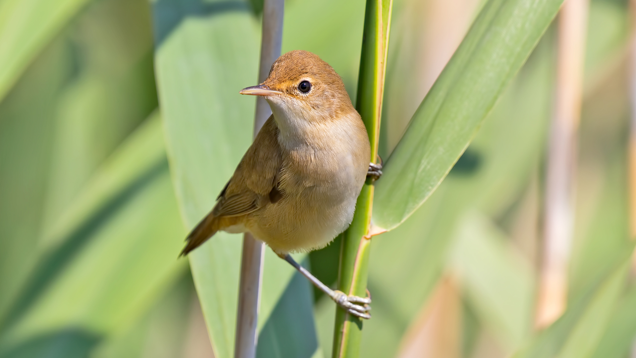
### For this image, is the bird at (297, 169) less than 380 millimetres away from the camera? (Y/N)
Y

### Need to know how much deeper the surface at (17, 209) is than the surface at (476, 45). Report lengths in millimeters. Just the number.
109

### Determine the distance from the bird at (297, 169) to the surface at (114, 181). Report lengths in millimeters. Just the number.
65

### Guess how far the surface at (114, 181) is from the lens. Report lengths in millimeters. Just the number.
279

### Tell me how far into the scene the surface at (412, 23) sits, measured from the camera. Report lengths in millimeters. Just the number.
365

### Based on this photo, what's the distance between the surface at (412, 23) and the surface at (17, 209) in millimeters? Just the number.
181

